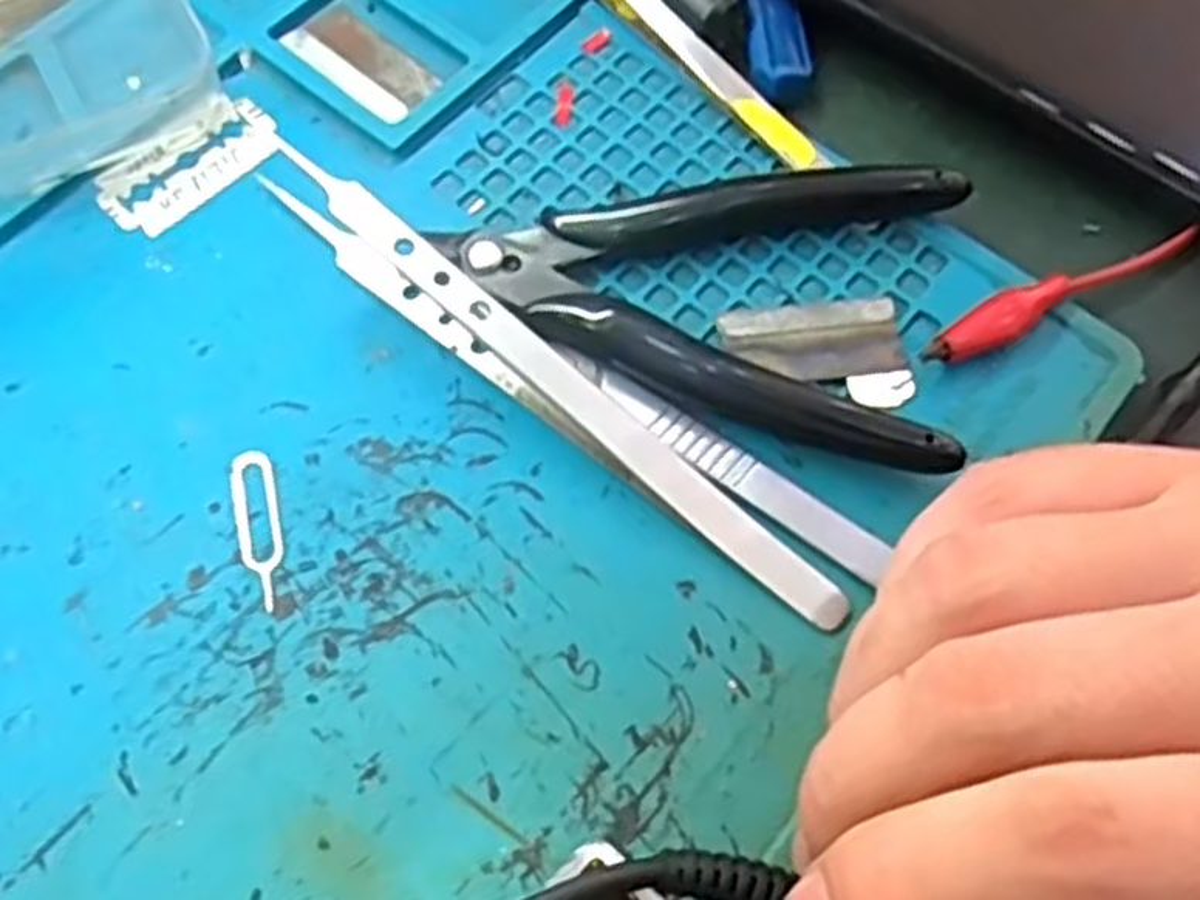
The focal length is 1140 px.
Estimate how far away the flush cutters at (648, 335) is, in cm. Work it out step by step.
Endpoints: (428, 237), (965, 460)
Actual size: about 12.6 cm
Apparent size = sqrt((965 - 428)^2 + (460 - 237)^2) = 581 px
Depth = focal length * actual size / apparent size = 1140 * 12.6 / 581 = 24.7 cm
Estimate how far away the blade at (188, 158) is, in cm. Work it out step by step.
Endpoints: (109, 218), (270, 116)
Actual size: about 4.3 cm
Apparent size = sqrt((270 - 109)^2 + (218 - 116)^2) = 191 px
Depth = focal length * actual size / apparent size = 1140 * 4.3 / 191 = 25.7 cm
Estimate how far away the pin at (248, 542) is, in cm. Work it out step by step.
Endpoints: (248, 450), (270, 612)
Actual size: about 3.2 cm
Apparent size = sqrt((270 - 248)^2 + (612 - 450)^2) = 163 px
Depth = focal length * actual size / apparent size = 1140 * 3.2 / 163 = 22.4 cm
